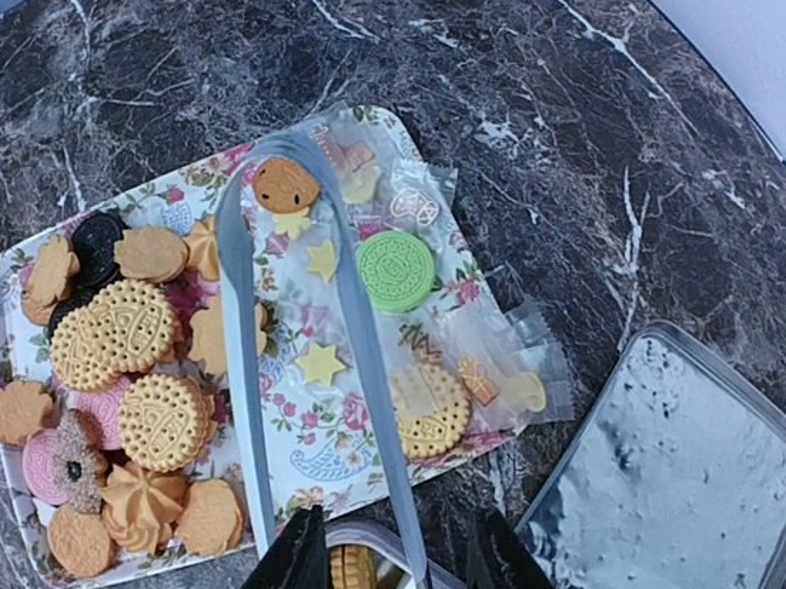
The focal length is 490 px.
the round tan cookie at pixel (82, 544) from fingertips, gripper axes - 16.9 centimeters left; 12.6 centimeters down; 5.6 centimeters forward
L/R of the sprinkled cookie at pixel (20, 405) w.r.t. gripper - left
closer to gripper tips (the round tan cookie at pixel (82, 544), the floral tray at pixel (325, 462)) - the floral tray
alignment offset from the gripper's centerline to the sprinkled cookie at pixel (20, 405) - 21.3 centimeters left; 6.8 centimeters down
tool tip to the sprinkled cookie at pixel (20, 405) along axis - 10.0 centimeters
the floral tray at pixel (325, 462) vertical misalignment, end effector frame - 9.5 centimeters down
